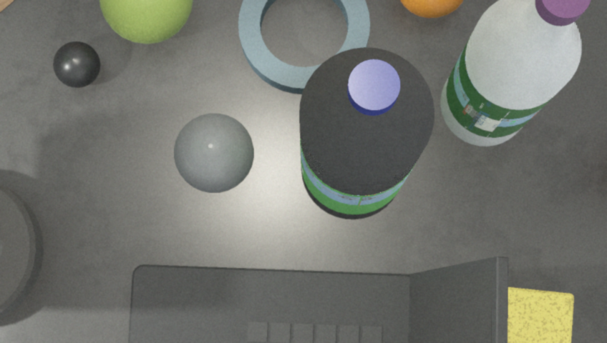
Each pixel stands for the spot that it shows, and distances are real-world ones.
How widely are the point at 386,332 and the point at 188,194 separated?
0.673 ft

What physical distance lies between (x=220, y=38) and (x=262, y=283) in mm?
219

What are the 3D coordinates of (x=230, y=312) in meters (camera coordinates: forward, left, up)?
(0.900, 0.060, -0.118)

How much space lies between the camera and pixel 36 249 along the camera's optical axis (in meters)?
0.894

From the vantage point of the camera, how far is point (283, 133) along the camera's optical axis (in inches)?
36.84

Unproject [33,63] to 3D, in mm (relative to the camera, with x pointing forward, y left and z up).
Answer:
(946, 236, 95)

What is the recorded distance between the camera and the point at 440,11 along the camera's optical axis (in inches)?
35.96

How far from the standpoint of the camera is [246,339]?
0.897 meters

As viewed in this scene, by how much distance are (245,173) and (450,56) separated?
21.2cm

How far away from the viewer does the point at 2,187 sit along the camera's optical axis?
89.6 centimetres

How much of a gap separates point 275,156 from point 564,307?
0.890 feet

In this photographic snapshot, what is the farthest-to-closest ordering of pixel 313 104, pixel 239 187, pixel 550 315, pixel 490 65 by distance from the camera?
pixel 239 187, pixel 550 315, pixel 490 65, pixel 313 104

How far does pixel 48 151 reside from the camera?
93.4 centimetres

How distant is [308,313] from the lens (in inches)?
35.43

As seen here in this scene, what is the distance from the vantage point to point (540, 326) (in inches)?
34.30

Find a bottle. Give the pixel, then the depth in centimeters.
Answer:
[512,68], 72.8 centimeters

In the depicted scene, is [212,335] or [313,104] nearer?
[313,104]

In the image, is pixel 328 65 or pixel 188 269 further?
pixel 188 269
